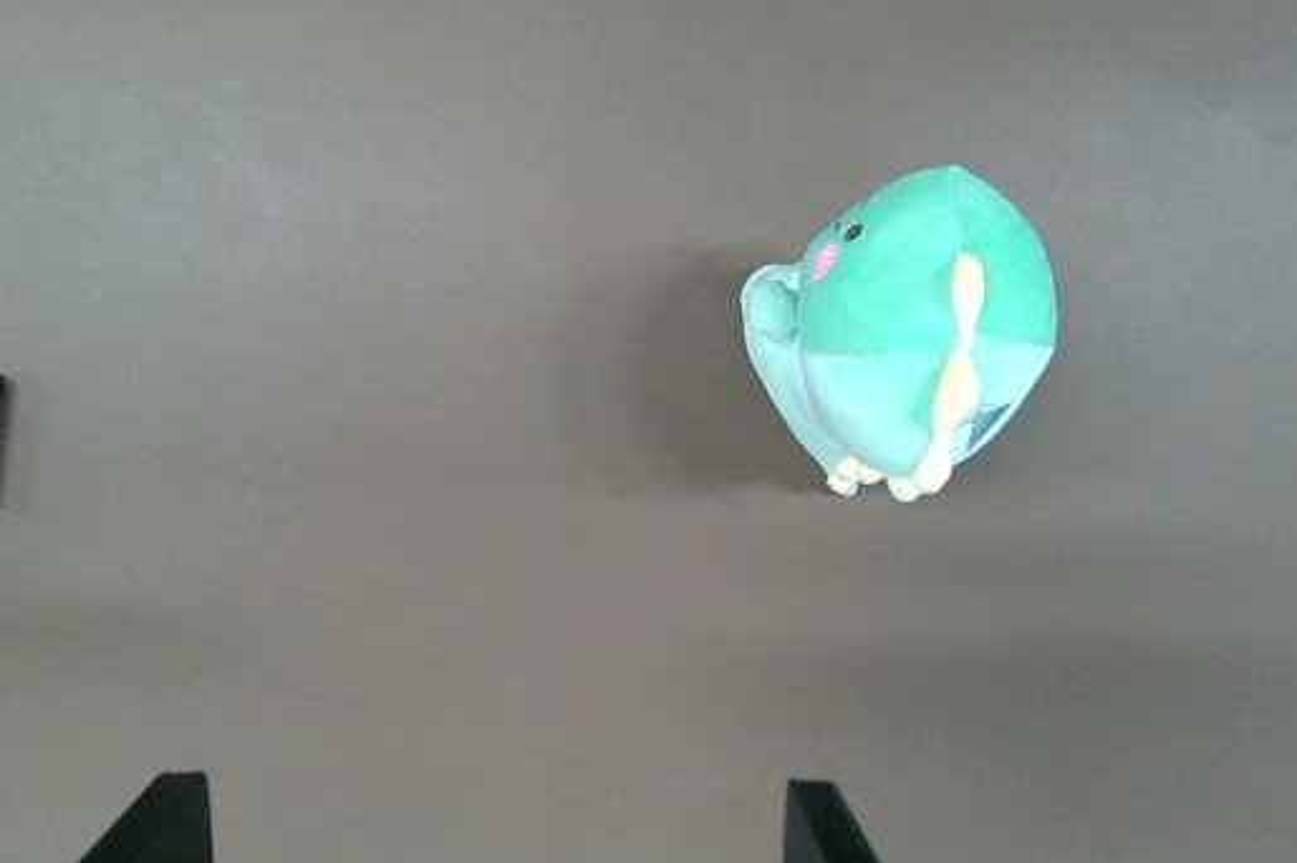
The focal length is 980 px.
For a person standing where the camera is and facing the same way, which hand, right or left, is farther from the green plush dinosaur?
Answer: Left
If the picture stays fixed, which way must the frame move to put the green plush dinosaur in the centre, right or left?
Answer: Right
